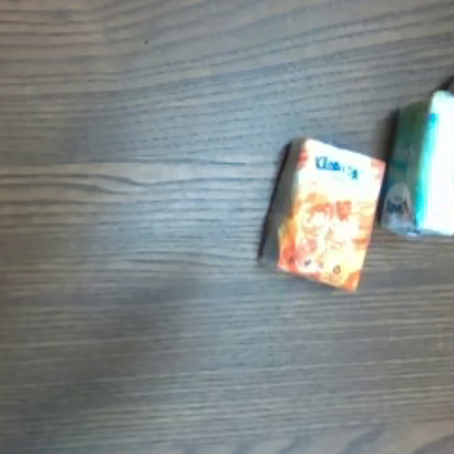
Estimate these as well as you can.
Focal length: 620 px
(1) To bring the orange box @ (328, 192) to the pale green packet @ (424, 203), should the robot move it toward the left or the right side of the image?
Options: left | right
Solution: right
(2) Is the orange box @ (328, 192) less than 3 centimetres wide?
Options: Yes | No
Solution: No
